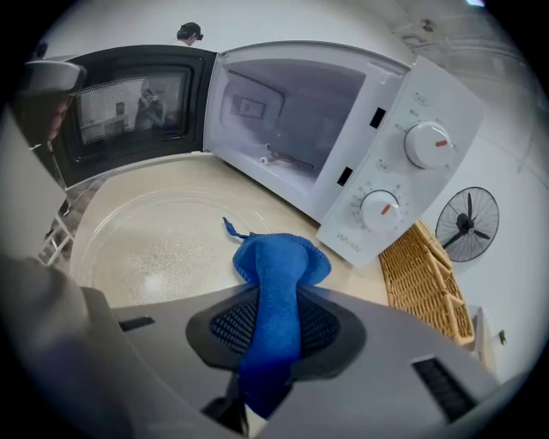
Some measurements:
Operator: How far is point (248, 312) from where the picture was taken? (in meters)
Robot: 0.079 metres
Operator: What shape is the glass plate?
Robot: The glass plate is round.
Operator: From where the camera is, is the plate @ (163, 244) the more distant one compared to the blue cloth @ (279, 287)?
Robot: yes
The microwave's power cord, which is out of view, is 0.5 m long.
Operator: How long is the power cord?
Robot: The power cord is 0.5 m long.
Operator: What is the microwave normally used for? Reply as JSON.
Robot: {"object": "microwave", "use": "heating food"}
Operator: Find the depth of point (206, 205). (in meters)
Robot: 0.187 metres
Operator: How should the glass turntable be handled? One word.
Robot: Carefully
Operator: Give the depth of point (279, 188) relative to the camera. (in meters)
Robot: 0.228 metres
